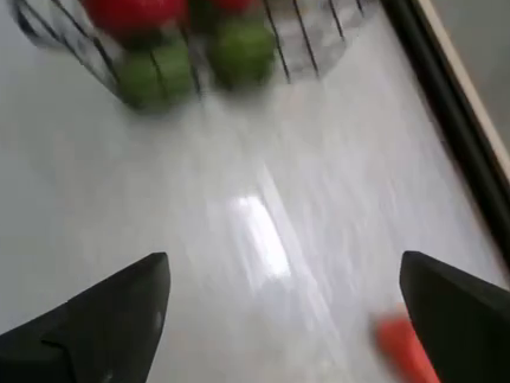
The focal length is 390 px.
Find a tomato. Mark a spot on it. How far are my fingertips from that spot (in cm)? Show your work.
Where the fingertips would meet: pixel (286, 271), depth ≈ 10.9 cm
Tomato: pixel (128, 12), depth ≈ 24.8 cm
Forward = object depth - fingertip depth = 24.8 - 10.9 = 13.9 cm
Right of the fingertips ≈ -8.9 cm
Down from the fingertips ≈ -14.4 cm
Total distance = √(forward² + right² + down²) = √(13.9² + (-8.9)² + (-14.4)²) = 21.9 cm
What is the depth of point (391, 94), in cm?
31.6
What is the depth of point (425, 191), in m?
0.300
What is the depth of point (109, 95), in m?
0.301
